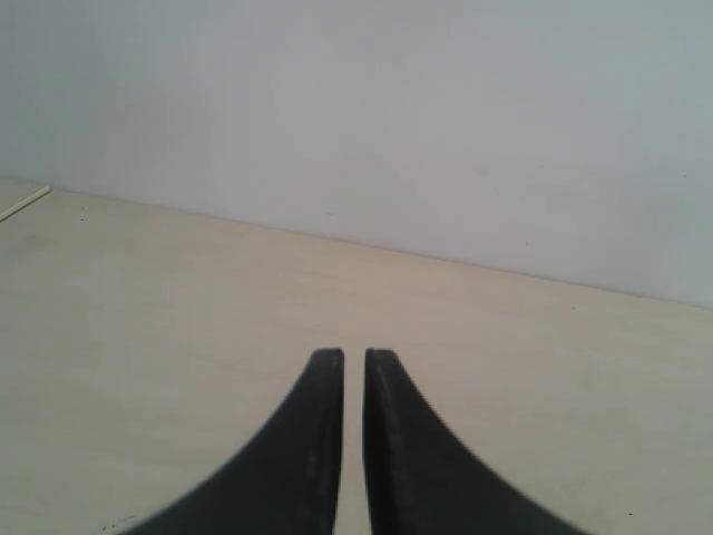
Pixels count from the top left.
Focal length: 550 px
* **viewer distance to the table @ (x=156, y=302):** 50.1 cm
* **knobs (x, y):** knobs not visible
